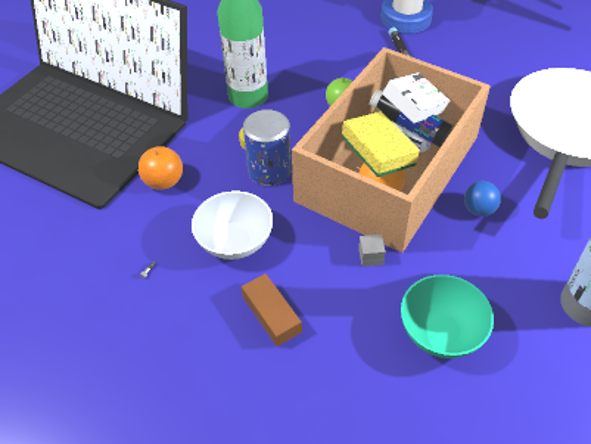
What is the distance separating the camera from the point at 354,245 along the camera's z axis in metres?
1.012

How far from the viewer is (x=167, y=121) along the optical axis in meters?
1.181

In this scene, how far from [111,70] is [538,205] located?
2.583 feet

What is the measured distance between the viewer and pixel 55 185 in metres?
1.090

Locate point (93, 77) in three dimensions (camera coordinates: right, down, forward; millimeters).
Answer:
(-382, -274, 1239)

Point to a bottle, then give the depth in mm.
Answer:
[419, 129], 1048 mm

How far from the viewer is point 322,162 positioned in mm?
959

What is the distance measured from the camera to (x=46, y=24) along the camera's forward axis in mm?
1225

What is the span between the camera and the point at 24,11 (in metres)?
1.431

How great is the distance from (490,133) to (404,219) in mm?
333

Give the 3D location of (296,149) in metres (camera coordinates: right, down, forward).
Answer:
(0.003, -0.109, 0.978)

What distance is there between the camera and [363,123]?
40.45 inches

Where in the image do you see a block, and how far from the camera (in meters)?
(271, 310), 0.908 meters

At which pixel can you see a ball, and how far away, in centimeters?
(482,198), 100.2 centimeters

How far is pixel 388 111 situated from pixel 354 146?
0.098m

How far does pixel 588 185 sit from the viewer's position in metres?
1.080

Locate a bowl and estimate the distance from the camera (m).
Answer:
(232, 224), 1.038 m
